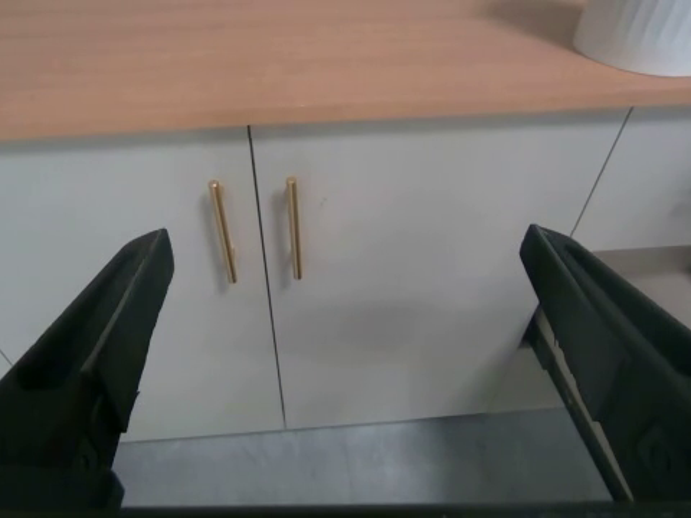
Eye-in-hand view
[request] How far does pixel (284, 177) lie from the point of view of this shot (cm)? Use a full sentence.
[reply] The distance between the lens and pixel (284, 177) is 51.4 centimeters.
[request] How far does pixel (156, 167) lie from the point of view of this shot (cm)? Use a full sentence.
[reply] The distance between the lens and pixel (156, 167) is 47.9 centimeters.
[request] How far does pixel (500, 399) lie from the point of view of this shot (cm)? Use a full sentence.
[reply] The distance between the lens and pixel (500, 399) is 97.1 centimeters.
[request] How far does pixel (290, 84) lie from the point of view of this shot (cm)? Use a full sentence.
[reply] The distance between the lens and pixel (290, 84) is 49.1 centimeters.
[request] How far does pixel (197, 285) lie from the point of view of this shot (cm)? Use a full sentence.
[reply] The distance between the lens and pixel (197, 285) is 61.4 centimeters.
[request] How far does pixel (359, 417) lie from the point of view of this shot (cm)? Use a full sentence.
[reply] The distance between the lens and pixel (359, 417) is 95.3 centimeters.
